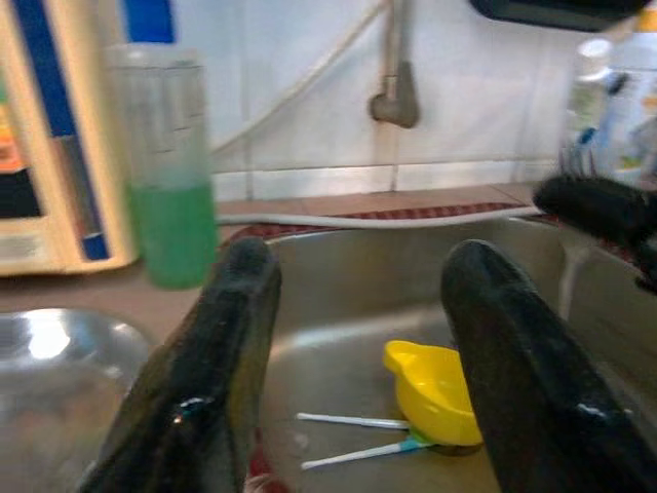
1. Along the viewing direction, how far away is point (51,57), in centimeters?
23.9 centimeters
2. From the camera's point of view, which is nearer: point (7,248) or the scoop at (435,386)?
point (7,248)
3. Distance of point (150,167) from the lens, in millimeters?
276 millimeters
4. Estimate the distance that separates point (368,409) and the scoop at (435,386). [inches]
3.2 inches
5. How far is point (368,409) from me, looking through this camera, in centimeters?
41.4 centimeters
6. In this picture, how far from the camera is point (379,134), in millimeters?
519 millimeters
